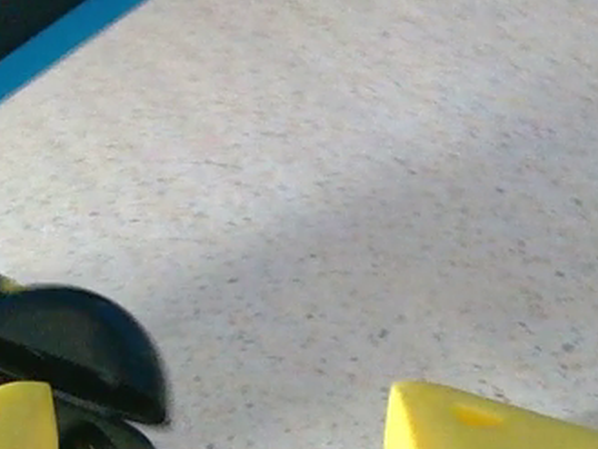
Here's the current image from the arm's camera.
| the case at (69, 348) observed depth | 13cm |
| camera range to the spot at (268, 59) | 53cm |
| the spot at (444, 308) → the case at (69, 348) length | 28cm |
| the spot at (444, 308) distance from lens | 38cm |
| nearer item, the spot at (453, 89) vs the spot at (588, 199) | The spot at (588, 199) |
